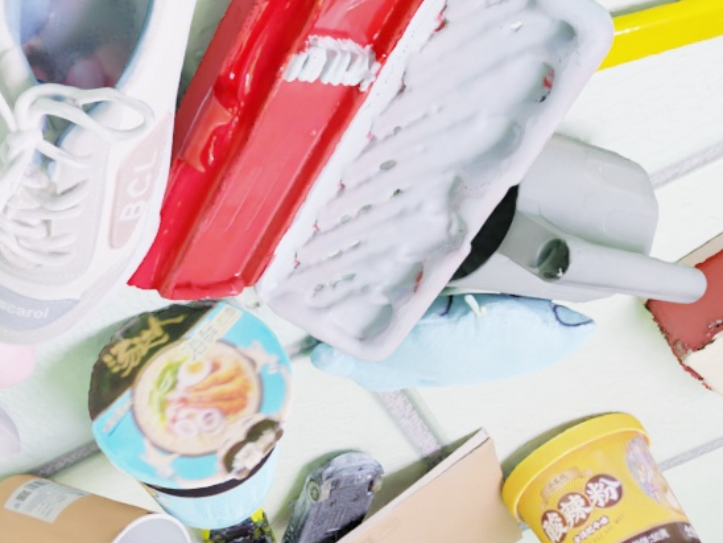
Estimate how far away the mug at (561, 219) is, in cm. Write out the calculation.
Opposite edges: (463, 262), (707, 284)
Physical size ≈ 11.8 cm
Size in the image = √((707 − 463)² + (284 − 262)²) = 245 px
Focal length ≈ 1210 px
Distance = focal length × physical size ÷ size in the image = 1210 × 11.8 ÷ 245 = 58.3 cm
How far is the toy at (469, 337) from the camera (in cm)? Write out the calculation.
Opposite edges: (310, 353), (594, 328)
Physical size ≈ 15.9 cm
Size in the image = √((594 − 310)² + (353 − 328)²) = 285 px
Distance = focal length × physical size ÷ size in the image = 1210 × 15.9 ÷ 285 = 67.5 cm
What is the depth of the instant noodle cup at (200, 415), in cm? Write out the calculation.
Opposite edges: (196, 302), (196, 529)
Physical size ≈ 12.9 cm
Size in the image = 529 − 302 = 227 px
Distance = focal length × physical size ÷ size in the image = 1210 × 12.9 ÷ 227 = 68.8 cm
